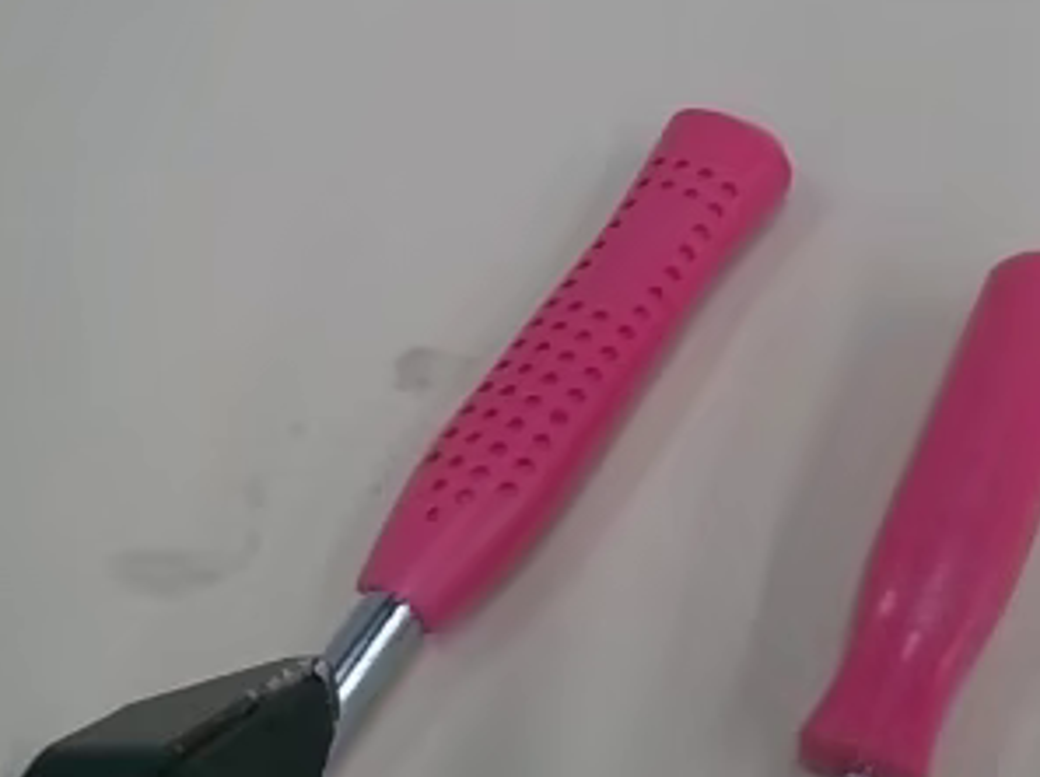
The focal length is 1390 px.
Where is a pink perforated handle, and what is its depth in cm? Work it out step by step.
Location: (968, 502)
Edges: (894, 494), (1027, 550)
Size in pixels = √((1027 - 894)² + (550 - 494)²) = 144 px
Physical size ≈ 1.9 cm
Depth = focal length · physical size / size in pixels = 1390 · 1.9 / 144 = 18.3 cm
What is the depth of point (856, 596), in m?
0.193
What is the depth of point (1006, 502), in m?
0.185
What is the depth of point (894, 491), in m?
0.190
